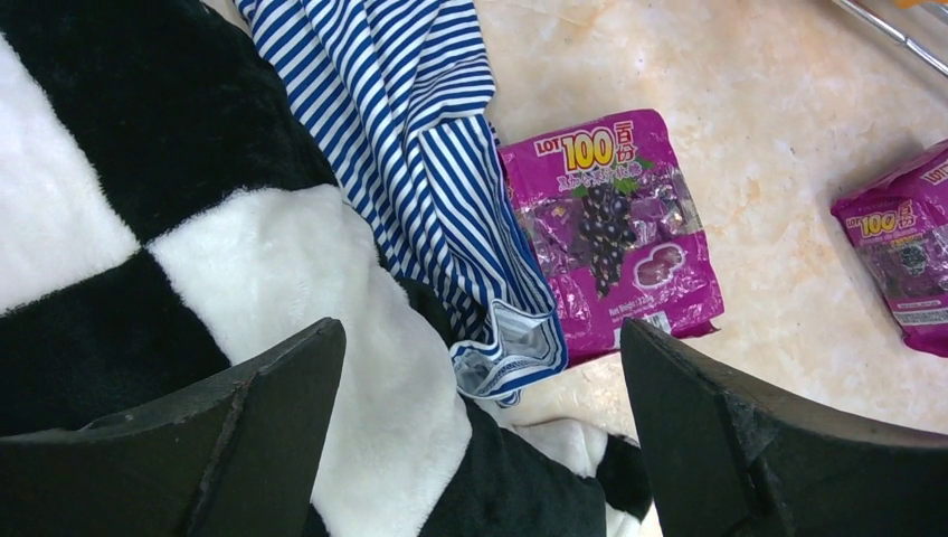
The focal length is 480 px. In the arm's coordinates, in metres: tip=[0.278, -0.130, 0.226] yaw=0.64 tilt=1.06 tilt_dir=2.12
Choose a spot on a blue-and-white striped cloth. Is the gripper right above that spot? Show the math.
Blue-and-white striped cloth: at (380, 62)
Where the gripper would land: (446, 345)
Offset right in the image ≈ -0.048 m
Offset up in the image ≈ 0.202 m
Image right, in the arm's axes = (cos(yaw), sin(yaw)) = (cos(0.64), sin(0.64)) = (0.802, 0.597)
Image up, in the arm's axes = (-sin(yaw), cos(yaw)) = (-0.597, 0.802)
Move = offset right · image right + offset up · image up = -0.048 · (0.802, 0.597) + 0.202 · (-0.597, 0.802) = (-0.159, 0.133) m
Target = tip + move = (0.278, -0.130) + (-0.159, 0.133) = (0.119, 0.003) m
Distance to move = √((-0.159)² + 0.133²) = 0.207 m
Lined up (within 0.02 m)? 0.207 ≥ 0.02, so no
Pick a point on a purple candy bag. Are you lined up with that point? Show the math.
Purple candy bag: at (604, 206)
Where the gripper would land: (446, 345)
Offset right in the image ≈ 0.109 m
Offset up in the image ≈ 0.096 m
Image right, in the arm's axes = (cos(yaw), sin(yaw)) = (cos(0.64), sin(0.64)) = (0.802, 0.597)
Image up, in the arm's axes = (-sin(yaw), cos(yaw)) = (-0.597, 0.802)
Move = offset right · image right + offset up · image up = 0.109 · (0.802, 0.597) + 0.096 · (-0.597, 0.802) = (0.030, 0.142) m
Target = tip + move = (0.278, -0.130) + (0.030, 0.142) = (0.308, 0.012) m
Distance to move = √(0.030² + 0.142²) = 0.145 m
Lined up (within 0.02 m)? 0.145 ≥ 0.02, so no
